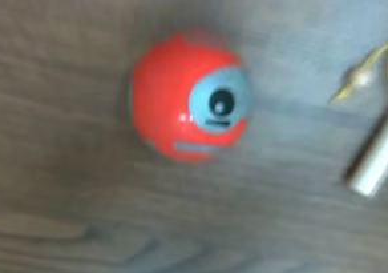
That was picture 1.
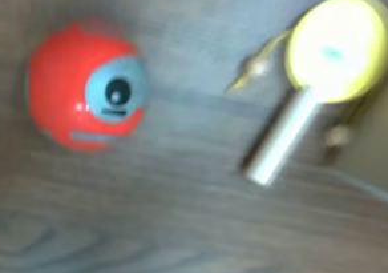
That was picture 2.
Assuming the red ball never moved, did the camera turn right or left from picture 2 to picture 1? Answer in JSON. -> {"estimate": "left"}
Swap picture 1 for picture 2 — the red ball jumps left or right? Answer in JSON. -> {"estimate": "left"}
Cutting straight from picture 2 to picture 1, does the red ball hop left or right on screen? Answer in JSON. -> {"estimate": "right"}
